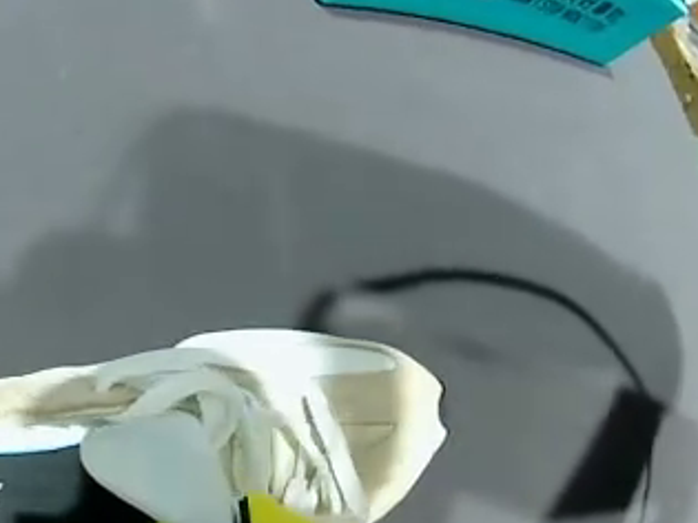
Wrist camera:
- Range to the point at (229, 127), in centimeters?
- It's 24.7 centimeters away.
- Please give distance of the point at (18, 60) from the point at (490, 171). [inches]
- 12.2 inches or so.
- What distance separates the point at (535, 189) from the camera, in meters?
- Around 0.337 meters.
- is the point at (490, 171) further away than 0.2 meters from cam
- Yes
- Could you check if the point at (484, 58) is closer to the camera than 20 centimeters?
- No
